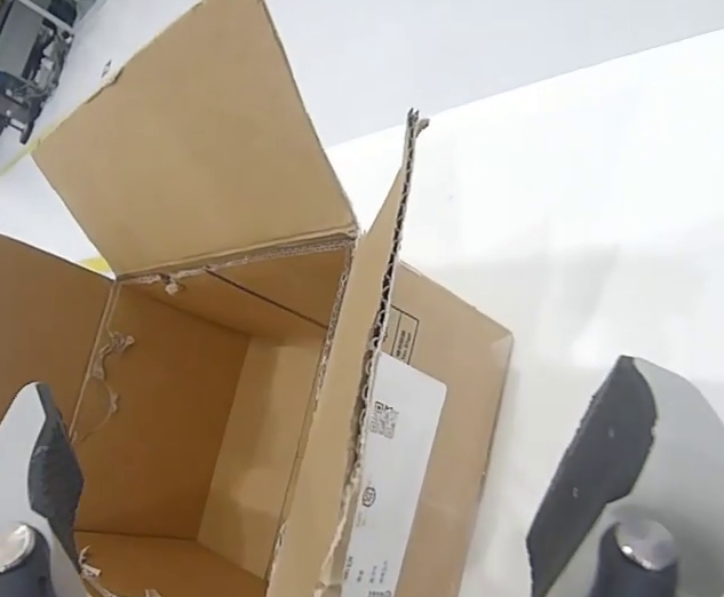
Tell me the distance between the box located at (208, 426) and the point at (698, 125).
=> 43.9 cm
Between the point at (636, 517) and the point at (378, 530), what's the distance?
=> 21.4 cm
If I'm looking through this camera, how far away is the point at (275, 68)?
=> 25.3 cm
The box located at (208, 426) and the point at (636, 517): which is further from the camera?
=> The box located at (208, 426)
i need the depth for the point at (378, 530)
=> 26.9 cm
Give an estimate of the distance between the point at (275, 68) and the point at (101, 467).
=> 35.2 cm
